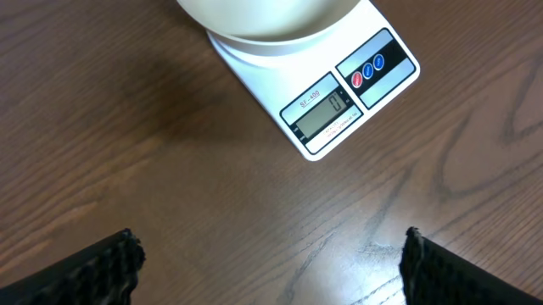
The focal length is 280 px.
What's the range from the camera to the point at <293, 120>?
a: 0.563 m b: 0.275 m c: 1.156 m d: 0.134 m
b: 0.275 m
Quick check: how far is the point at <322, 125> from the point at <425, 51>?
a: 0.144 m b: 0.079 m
a: 0.144 m
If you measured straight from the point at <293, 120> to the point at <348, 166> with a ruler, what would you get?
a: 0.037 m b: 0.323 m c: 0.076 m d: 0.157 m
c: 0.076 m
